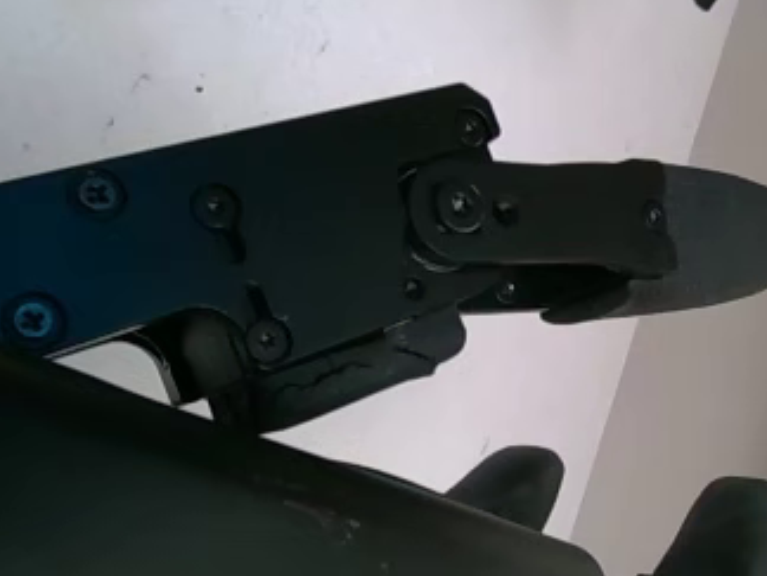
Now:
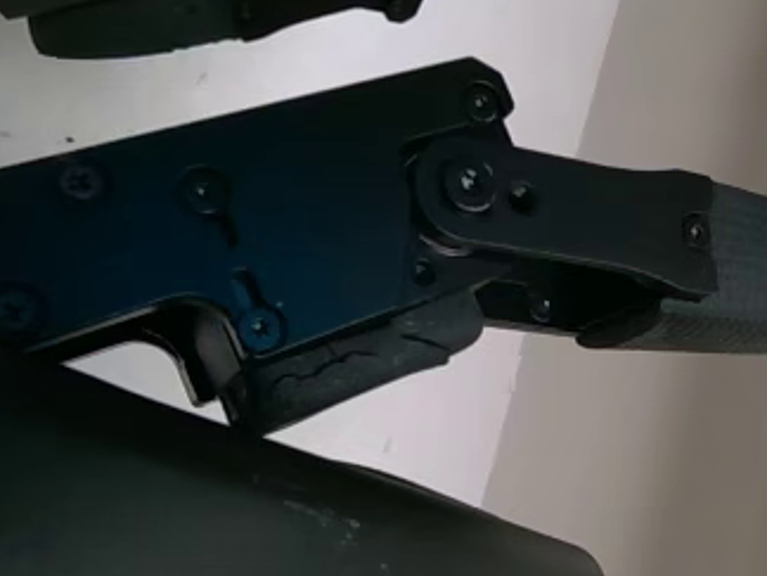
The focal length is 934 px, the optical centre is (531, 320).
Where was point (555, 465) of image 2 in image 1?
[646, 491]
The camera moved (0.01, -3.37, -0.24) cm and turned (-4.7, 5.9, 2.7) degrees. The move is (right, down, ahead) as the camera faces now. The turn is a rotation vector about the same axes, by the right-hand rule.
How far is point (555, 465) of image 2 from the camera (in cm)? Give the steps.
Match in image 1: (646, 491)
Lens distortion: small
Without the rotation = (646, 491) rotated by (4.7, -5.9, -2.7) degrees = (554, 409)
Parallax in y = 409 - 465 = -56 px
Pixels from centre = 409 - 320 = 89 px
Depth = (focal length * move down - pixels from centre * move ahead) / parallax = (934 * (-3.37) - 89 * (-0.24)) / (-56) = (-3147.58 - (-21.36)) / (-56) = -3126.22 / (-56) = 55.8 cm
